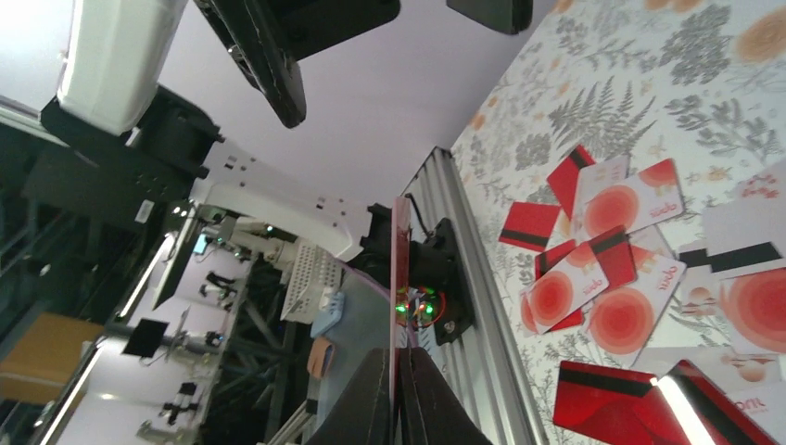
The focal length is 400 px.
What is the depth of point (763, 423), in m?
0.217
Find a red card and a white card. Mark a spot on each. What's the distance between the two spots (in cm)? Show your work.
Red card: pixel (564, 178), depth ≈ 42.8 cm
White card: pixel (628, 306), depth ≈ 30.9 cm
Difference in the image plane ≈ 11.4 cm
Depth difference = 42.8 − 30.9 = 11.9 cm
Total distance = √(difference in the image plane² + depth difference²) = √(11.4² + 11.9²) = 16.5 cm
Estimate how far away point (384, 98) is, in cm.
71.6
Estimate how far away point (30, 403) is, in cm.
346.8
